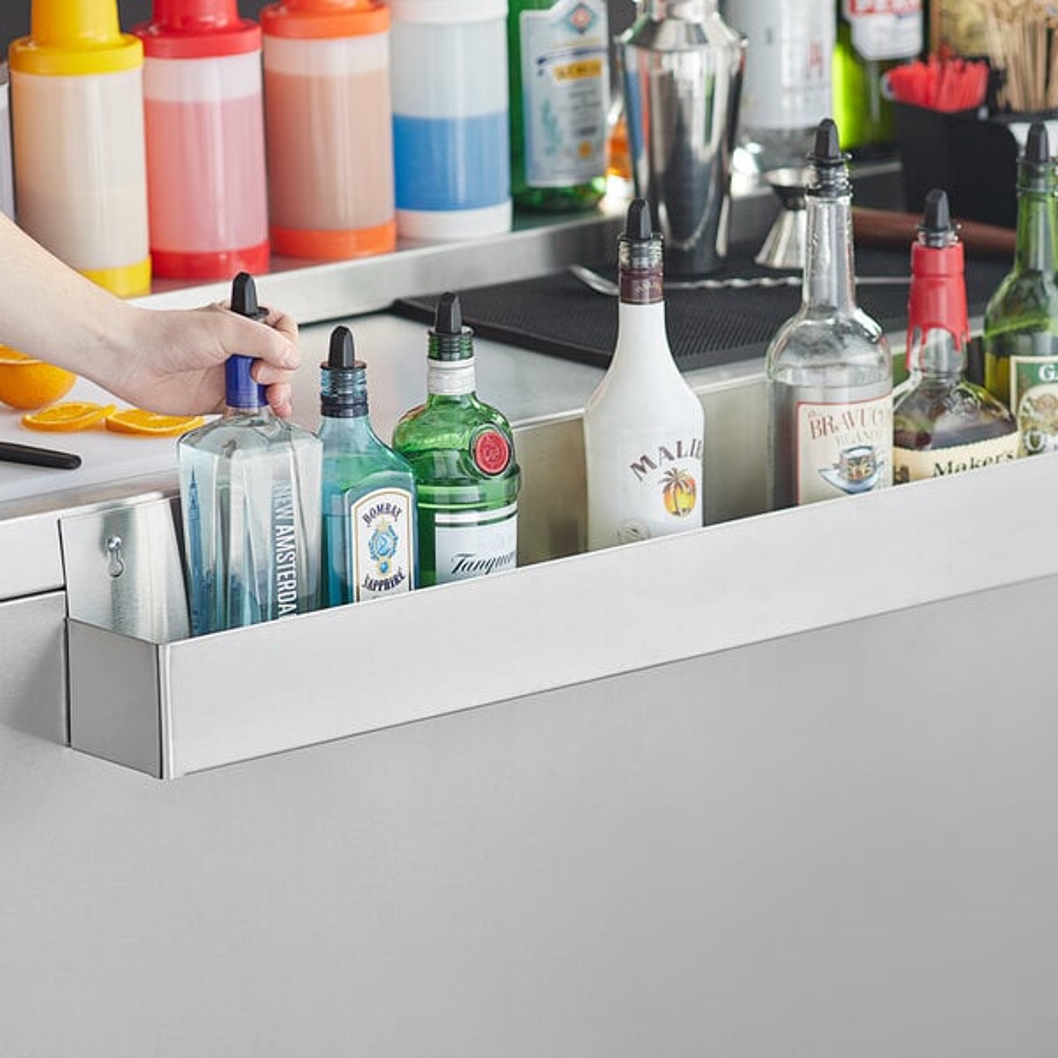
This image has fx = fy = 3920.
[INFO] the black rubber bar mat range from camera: 3.1 m
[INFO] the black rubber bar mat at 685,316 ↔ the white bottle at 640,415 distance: 0.4 m
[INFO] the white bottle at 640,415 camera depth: 2.7 m
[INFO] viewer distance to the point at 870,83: 3.5 m
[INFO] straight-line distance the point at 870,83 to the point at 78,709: 1.2 m
